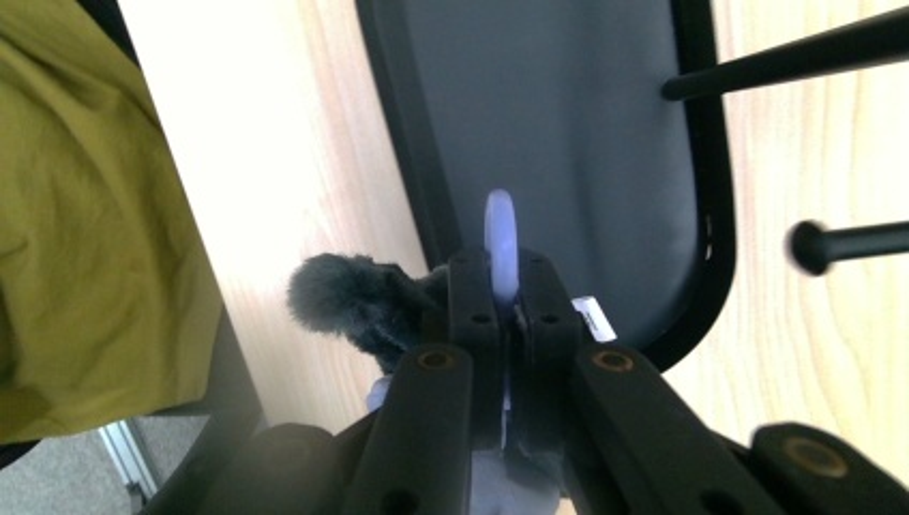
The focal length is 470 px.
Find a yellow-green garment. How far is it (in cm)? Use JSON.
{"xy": [112, 299], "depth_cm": 33.7}
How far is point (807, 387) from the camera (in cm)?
27.8
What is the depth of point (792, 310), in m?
0.266
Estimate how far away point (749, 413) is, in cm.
28.6
